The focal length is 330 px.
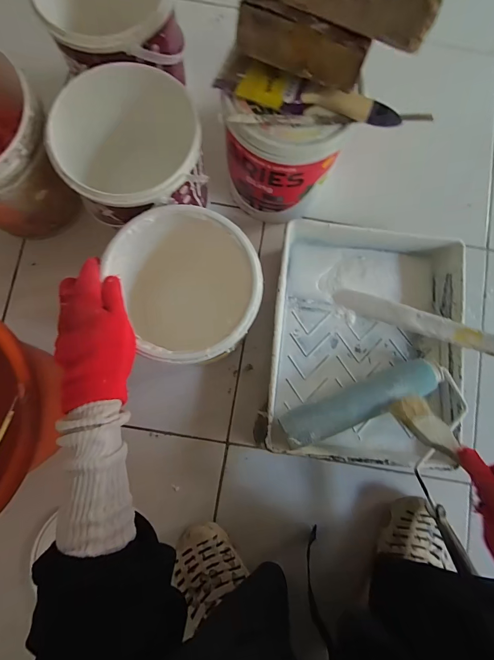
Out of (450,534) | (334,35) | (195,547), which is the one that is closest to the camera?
(334,35)

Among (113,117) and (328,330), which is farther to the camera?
(328,330)

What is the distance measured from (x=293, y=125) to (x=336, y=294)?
0.261 metres

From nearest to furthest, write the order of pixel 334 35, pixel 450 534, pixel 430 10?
1. pixel 430 10
2. pixel 334 35
3. pixel 450 534

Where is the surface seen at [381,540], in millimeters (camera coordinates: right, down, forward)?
(201, 314, 499)

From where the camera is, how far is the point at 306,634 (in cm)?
39.9

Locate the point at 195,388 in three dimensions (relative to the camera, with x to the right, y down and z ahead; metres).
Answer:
(-0.084, 0.096, 0.547)

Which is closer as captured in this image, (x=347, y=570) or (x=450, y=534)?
(x=450, y=534)

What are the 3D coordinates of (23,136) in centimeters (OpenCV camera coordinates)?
(-27.0, -23.3, 40.3)

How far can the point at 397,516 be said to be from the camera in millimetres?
503

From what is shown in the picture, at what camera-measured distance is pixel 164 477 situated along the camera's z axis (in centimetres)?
52.6

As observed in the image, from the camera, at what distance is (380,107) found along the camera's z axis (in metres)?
0.387

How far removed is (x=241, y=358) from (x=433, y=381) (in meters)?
0.287

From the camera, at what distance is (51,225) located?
563 millimetres

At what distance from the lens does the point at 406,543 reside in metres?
0.480

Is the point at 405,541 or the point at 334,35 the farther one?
the point at 405,541

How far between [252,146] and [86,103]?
21.1 cm

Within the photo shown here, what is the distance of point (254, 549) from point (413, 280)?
1.702 feet

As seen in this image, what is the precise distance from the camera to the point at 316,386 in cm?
52.3

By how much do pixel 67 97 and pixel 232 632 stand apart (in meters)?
0.646

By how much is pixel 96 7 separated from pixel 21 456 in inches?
24.24

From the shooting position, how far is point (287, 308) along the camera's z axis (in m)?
0.539

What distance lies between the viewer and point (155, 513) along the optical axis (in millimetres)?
514
